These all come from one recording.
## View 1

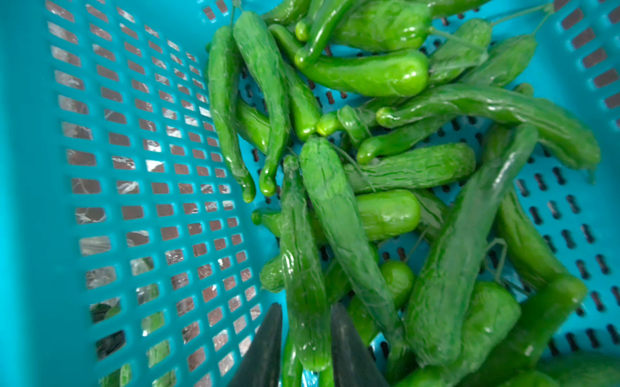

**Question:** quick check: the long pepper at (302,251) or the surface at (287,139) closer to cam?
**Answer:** long pepper at (302,251)

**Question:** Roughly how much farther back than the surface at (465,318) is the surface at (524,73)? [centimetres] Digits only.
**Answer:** 2.9

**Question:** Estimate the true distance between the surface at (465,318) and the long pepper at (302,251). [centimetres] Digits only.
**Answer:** 7.9

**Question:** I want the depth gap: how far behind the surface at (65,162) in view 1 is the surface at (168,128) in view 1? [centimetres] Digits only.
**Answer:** 5.4

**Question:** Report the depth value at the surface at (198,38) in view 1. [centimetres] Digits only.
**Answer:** 17.0

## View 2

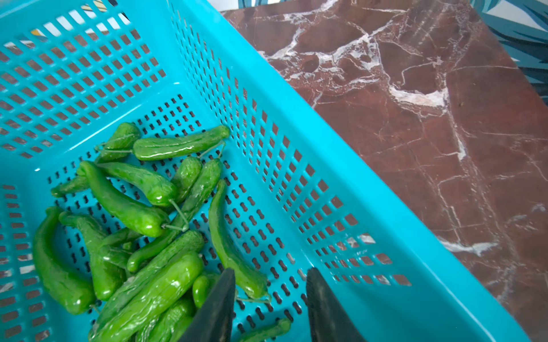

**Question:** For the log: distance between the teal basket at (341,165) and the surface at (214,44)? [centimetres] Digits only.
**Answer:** 11.0

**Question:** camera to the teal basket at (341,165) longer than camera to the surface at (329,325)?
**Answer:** Yes

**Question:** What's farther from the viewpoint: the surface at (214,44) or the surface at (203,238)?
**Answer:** surface at (203,238)

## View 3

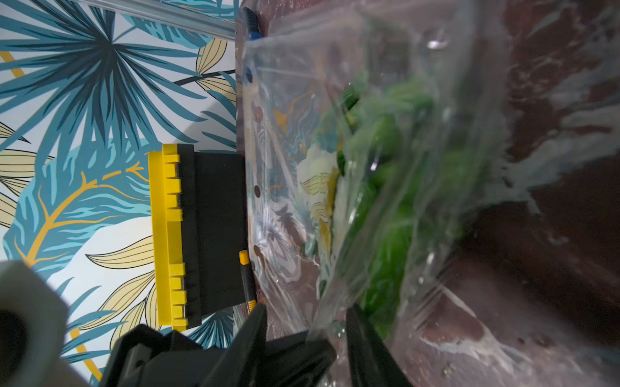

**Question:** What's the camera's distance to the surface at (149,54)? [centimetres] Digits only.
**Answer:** 51.9

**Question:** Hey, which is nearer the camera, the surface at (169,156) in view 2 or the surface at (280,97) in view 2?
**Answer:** surface at (280,97) in view 2

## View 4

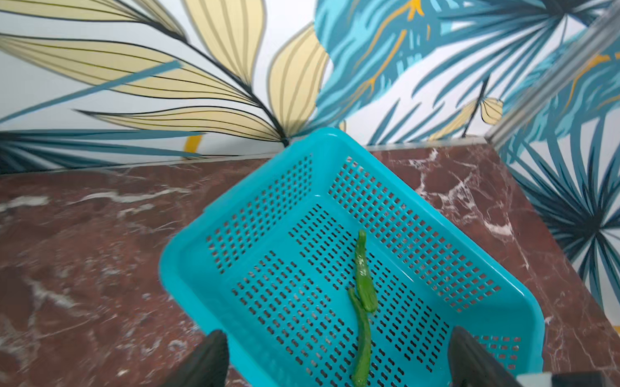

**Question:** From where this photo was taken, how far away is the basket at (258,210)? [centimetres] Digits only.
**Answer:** 33.9

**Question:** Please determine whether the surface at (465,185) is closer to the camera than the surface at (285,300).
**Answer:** No

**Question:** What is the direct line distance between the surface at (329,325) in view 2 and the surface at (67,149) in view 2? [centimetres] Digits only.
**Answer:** 30.2

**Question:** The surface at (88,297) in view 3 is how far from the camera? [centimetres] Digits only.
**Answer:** 52.3

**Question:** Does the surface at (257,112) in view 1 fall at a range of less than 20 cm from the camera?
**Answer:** Yes

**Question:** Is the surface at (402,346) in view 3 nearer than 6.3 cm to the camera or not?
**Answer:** No

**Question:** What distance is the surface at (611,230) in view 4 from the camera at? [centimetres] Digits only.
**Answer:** 48.0

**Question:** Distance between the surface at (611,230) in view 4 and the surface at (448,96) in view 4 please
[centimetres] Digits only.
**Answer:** 39.3

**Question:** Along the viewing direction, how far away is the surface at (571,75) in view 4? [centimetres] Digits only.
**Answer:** 50.1

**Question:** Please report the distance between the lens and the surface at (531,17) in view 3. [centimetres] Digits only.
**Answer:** 8.4

